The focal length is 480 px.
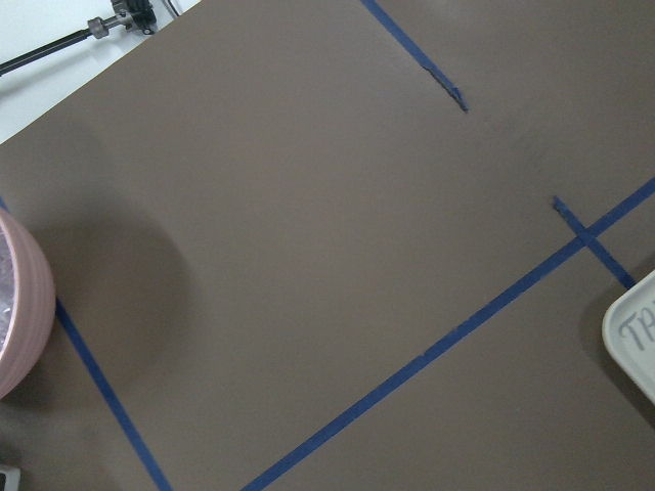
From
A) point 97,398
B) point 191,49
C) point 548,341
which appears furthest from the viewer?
point 191,49

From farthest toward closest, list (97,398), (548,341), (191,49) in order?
(191,49) → (97,398) → (548,341)

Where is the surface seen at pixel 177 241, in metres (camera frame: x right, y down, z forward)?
(-0.136, -0.006, 0.430)

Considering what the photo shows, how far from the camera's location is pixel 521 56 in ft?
1.407

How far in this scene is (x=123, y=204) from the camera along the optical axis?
1.451 feet

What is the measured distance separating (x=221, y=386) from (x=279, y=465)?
80mm

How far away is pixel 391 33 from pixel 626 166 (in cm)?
23.8

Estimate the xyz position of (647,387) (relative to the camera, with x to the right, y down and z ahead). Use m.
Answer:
(0.238, 0.104, 0.353)

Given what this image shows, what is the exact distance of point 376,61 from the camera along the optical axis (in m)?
0.443

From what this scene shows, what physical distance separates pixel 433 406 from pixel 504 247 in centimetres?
14.3

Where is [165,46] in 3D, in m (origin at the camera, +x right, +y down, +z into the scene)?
(-0.161, -0.200, 0.471)

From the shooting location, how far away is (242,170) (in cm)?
43.7

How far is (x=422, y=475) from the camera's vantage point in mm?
371

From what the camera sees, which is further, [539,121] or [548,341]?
[539,121]

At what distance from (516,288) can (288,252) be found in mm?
193

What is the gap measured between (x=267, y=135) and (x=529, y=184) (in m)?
0.236

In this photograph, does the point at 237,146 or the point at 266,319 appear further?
the point at 237,146

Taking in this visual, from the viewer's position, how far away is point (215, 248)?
1.394 feet

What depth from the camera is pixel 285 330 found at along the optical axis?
1.325ft

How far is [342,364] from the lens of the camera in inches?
15.49

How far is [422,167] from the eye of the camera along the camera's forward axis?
41.9 centimetres

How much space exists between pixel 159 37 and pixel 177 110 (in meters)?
0.085

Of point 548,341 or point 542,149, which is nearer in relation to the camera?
point 548,341
